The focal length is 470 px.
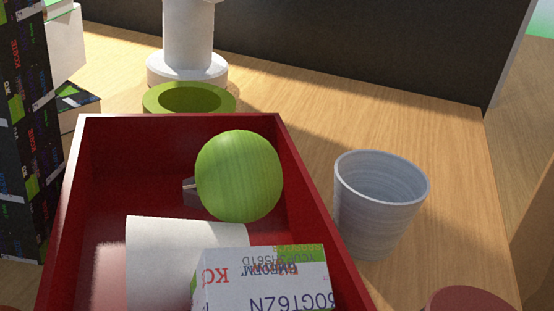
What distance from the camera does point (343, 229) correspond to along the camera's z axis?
424 millimetres

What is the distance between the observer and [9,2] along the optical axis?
0.946 feet

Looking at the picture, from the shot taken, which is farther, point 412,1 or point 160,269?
point 412,1

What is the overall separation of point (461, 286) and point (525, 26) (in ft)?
8.47

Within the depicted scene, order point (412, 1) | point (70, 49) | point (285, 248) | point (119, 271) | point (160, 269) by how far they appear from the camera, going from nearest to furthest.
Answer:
point (285, 248), point (160, 269), point (119, 271), point (70, 49), point (412, 1)

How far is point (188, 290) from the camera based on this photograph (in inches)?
12.52

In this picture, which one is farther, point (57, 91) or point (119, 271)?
point (57, 91)

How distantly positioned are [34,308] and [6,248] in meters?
0.14

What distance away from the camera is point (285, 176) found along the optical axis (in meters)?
0.46

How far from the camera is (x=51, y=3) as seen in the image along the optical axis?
518mm

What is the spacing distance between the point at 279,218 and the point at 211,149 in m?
0.14

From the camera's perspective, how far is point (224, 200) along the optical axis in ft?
1.12

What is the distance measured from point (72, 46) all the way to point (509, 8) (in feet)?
2.01

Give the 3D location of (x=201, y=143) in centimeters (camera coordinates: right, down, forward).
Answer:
(-8.0, -1.3, 49.4)

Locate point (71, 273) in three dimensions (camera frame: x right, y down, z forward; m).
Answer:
(-0.153, 0.088, 0.347)

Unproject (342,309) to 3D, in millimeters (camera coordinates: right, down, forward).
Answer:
(46, 109, 329)

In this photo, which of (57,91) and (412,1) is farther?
(412,1)

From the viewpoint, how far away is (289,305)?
0.26 meters

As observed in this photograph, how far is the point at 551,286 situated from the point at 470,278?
338mm

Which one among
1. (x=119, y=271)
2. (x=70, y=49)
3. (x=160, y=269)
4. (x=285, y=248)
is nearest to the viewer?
(x=285, y=248)

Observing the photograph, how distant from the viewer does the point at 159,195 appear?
0.47 meters

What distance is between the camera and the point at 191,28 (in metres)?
0.64

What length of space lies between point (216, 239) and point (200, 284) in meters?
0.06
